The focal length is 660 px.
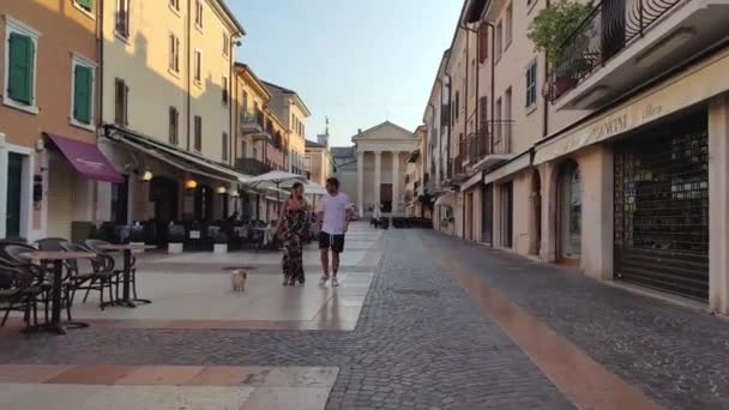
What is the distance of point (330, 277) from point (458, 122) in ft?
84.0

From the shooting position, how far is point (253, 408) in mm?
4262

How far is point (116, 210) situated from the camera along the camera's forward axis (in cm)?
2038

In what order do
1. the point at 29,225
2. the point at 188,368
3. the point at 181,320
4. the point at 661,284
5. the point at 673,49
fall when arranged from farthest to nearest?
the point at 29,225
the point at 661,284
the point at 673,49
the point at 181,320
the point at 188,368

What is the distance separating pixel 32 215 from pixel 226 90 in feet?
66.8

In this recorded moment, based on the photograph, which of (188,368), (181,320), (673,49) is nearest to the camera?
(188,368)

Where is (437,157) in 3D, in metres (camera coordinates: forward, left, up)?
(51.78, -5.70, 3.72)

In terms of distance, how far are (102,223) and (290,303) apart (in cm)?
1193

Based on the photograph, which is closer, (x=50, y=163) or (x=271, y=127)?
(x=50, y=163)

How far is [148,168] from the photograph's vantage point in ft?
72.2

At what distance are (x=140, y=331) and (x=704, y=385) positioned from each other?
522cm

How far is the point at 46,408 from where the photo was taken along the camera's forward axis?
4215mm

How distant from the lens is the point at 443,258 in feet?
59.5

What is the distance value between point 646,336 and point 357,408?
390cm

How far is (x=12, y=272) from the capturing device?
650cm

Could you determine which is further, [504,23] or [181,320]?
[504,23]

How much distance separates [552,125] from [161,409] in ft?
43.4

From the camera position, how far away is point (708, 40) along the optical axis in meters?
8.39

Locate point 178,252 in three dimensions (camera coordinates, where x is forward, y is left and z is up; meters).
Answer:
(19.17, 5.42, -1.38)

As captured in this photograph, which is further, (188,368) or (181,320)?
(181,320)

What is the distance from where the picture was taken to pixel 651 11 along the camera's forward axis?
963 centimetres

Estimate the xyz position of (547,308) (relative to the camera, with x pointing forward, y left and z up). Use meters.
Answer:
(8.80, -2.44, -1.38)

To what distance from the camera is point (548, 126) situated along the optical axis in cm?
1598
